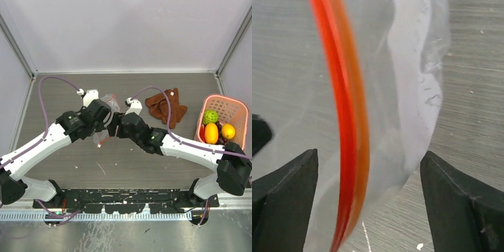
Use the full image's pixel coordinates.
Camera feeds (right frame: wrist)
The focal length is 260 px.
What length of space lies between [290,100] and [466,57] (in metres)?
0.281

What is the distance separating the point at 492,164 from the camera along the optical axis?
0.275m

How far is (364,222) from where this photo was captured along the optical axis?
0.336 metres

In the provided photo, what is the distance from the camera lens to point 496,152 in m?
0.274

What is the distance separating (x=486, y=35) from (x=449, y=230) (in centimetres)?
26.0

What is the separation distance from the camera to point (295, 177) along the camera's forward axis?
4.24 inches

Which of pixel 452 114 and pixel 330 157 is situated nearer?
pixel 452 114

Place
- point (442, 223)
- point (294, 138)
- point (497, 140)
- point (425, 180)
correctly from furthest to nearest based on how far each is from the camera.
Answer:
1. point (294, 138)
2. point (497, 140)
3. point (425, 180)
4. point (442, 223)

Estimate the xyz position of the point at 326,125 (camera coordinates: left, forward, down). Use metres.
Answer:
(0.076, 0.383, -0.001)

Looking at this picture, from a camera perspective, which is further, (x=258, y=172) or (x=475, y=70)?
(x=258, y=172)

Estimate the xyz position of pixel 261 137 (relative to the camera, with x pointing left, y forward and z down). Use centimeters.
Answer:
(6.9, 14.9, 0.7)

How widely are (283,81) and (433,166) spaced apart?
0.380m

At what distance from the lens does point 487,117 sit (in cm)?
28.3

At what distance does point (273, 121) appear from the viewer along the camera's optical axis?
438 mm

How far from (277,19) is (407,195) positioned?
0.391 meters

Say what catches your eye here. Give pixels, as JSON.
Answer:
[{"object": "zipper strip", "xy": [345, 95]}]

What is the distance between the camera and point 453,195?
0.092m

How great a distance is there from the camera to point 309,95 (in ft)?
1.333
